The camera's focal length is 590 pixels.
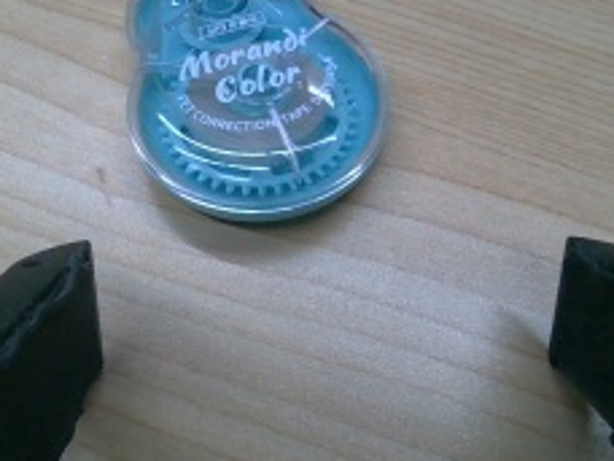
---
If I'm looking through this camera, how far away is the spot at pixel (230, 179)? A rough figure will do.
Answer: 0.11 meters
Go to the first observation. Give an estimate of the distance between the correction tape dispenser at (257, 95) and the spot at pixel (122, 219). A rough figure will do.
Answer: 0.04 meters
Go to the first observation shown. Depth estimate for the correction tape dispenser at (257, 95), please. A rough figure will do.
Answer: 0.11 meters
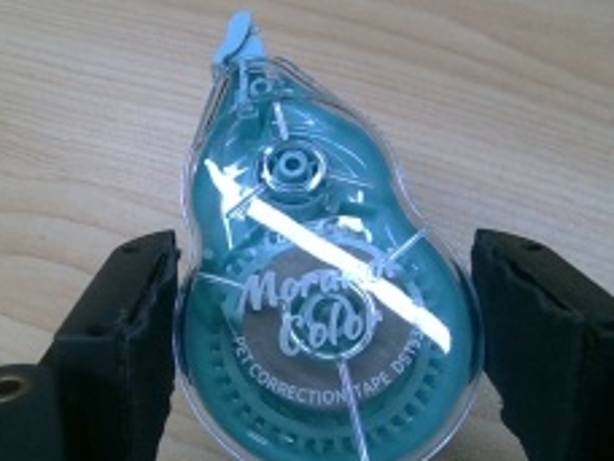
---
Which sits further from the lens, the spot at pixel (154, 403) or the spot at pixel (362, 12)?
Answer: The spot at pixel (362, 12)
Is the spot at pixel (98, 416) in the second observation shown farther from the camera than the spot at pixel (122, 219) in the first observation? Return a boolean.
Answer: False
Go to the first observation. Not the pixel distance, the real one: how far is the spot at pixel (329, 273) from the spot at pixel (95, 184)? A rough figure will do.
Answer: 0.05 meters
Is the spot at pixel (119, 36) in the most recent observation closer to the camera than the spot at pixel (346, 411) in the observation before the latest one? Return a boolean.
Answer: False
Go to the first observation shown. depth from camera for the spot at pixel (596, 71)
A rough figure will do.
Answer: 0.14 meters
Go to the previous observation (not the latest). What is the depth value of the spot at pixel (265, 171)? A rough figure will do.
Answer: 0.11 meters
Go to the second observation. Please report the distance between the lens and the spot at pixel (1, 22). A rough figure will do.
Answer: 0.21 meters
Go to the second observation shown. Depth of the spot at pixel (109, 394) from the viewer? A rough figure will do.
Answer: 0.07 meters
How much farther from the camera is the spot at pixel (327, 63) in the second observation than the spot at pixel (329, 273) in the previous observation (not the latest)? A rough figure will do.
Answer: 0.08 meters
